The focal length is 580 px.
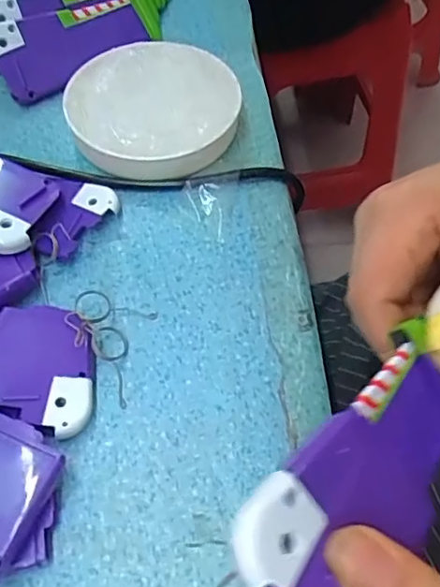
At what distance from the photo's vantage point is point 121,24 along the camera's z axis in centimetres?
40.4

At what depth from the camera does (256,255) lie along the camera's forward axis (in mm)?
324

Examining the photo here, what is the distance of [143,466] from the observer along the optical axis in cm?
26.7

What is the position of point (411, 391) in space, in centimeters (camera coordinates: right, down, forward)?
(6.8, 3.5, 21.0)

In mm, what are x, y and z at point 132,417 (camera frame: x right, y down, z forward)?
(-42, 58, 279)

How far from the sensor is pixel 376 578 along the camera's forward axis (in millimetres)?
160

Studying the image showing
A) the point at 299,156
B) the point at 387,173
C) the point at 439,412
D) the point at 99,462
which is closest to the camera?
the point at 439,412

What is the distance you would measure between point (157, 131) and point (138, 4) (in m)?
0.145

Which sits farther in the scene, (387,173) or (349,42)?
(387,173)

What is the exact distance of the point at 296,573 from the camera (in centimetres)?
15.8

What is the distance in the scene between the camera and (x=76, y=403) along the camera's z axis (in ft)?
0.887

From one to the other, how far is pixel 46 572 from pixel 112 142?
21.8cm

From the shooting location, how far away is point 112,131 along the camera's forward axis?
33.0 cm

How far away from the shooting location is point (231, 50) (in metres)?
0.411

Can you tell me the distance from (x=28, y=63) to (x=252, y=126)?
153mm

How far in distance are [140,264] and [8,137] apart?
0.138 m

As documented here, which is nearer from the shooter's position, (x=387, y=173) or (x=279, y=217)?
(x=279, y=217)

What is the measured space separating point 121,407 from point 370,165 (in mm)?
905

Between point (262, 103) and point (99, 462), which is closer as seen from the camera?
point (99, 462)

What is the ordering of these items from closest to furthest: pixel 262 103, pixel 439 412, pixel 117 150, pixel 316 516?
pixel 316 516, pixel 439 412, pixel 117 150, pixel 262 103

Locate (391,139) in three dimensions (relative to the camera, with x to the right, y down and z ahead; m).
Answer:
(0.311, -0.281, 1.056)

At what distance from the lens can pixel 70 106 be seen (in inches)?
13.75

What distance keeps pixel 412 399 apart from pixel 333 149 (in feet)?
4.103
